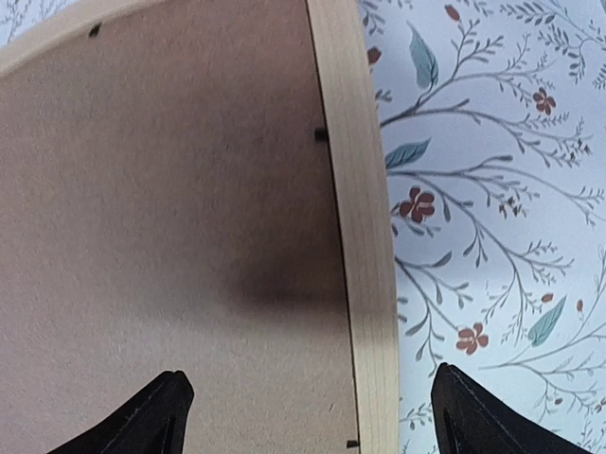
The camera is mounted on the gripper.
* **required lateral move for the brown backing board at (169, 232):** left
* **Wrist camera up/down from the gripper axis toward the brown backing board at (169, 232):** up
* **forward TCP travel left to the brown backing board at (169, 232):** 4.4cm
